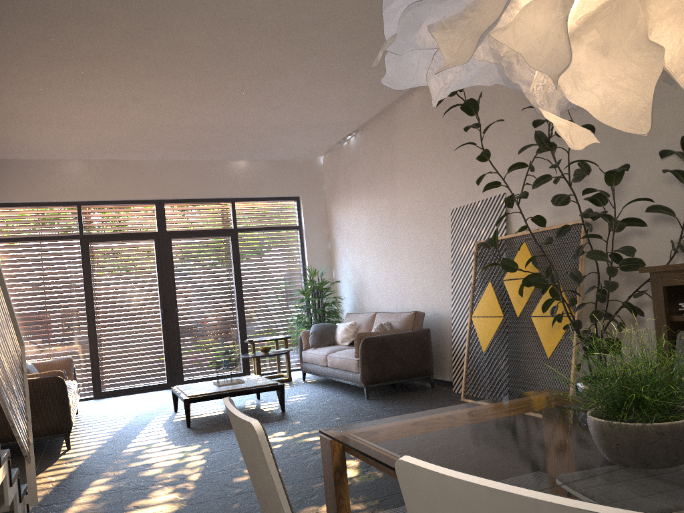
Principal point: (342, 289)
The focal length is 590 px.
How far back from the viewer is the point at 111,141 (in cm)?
759

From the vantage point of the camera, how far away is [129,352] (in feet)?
29.3

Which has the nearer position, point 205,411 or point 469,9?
point 469,9

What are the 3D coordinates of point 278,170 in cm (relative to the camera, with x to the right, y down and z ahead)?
(-104, -196, 977)

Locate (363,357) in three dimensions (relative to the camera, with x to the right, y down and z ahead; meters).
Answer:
(0.24, 0.76, 6.54)

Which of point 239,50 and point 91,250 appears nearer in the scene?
point 239,50

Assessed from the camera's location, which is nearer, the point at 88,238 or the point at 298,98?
the point at 298,98

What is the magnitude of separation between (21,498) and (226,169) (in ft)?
22.2

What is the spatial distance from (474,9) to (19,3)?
4058 millimetres

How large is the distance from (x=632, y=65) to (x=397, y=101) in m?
6.54

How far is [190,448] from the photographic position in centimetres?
500

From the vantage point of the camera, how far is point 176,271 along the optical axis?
9.23 metres

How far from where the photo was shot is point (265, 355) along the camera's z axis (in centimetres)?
833

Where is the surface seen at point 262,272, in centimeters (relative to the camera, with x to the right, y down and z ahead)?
(-132, -27, 976)

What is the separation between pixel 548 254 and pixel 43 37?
450 cm

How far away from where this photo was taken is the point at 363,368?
258 inches

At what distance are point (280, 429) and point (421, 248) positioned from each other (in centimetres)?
302

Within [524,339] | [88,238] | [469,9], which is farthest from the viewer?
[88,238]

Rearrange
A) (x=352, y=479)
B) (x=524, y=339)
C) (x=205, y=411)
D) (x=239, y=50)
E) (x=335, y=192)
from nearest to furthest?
1. (x=352, y=479)
2. (x=239, y=50)
3. (x=524, y=339)
4. (x=205, y=411)
5. (x=335, y=192)

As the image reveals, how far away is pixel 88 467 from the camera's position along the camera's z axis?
185 inches

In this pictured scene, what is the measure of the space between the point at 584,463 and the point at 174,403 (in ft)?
20.0

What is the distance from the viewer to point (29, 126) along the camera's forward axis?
265 inches

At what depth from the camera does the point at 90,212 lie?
28.9 ft
